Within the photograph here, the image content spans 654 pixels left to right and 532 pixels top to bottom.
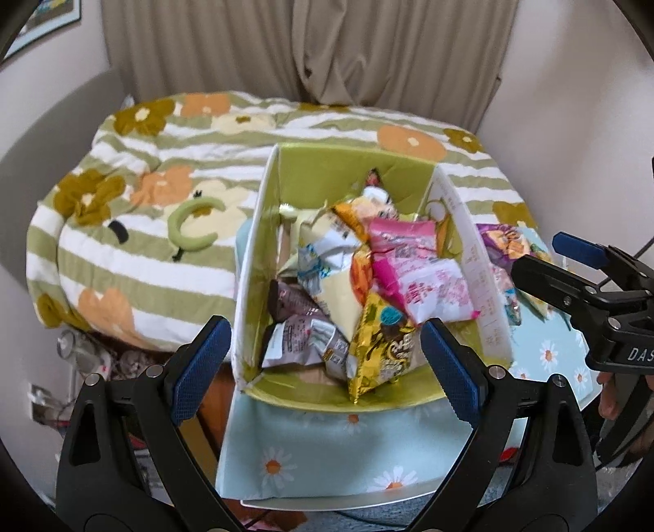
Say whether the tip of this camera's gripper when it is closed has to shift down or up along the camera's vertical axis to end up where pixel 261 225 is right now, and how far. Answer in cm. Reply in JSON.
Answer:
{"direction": "up", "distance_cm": 6.1}

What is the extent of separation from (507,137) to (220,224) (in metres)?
1.39

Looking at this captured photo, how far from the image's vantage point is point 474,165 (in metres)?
0.91

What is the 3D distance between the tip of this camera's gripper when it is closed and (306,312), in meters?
0.12

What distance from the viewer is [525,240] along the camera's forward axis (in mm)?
339

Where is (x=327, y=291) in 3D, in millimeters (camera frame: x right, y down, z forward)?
(0, 38, 238)

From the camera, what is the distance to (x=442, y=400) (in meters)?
0.26

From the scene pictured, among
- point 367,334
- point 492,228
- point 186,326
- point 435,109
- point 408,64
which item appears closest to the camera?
point 367,334

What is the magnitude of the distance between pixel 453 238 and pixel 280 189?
0.840 feet

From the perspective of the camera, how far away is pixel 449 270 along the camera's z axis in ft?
0.82

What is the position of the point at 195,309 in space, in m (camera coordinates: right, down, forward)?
(-0.299, 0.133, 0.510)

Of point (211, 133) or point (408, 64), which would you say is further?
point (408, 64)

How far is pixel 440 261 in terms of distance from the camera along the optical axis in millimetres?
264

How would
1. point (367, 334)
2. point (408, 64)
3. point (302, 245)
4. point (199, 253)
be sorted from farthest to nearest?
point (408, 64) > point (199, 253) > point (302, 245) > point (367, 334)

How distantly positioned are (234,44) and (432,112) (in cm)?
117.4

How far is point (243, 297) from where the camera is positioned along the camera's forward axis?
0.19m

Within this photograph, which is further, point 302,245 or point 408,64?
point 408,64

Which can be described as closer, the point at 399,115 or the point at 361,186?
the point at 361,186

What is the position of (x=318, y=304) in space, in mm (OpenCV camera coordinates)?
(-8, 52, 247)

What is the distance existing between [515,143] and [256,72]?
4.503 ft

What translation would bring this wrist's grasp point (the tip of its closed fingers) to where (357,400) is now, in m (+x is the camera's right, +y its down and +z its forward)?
(0.025, 0.084, 0.045)

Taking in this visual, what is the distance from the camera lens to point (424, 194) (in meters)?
0.39

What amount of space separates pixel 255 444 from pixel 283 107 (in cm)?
120.8

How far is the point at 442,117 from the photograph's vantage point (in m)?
1.26

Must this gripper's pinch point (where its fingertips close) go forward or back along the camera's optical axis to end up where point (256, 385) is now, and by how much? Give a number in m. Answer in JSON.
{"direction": "forward", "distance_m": 0.041}

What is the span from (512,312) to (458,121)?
140.2 centimetres

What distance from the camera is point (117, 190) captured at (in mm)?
602
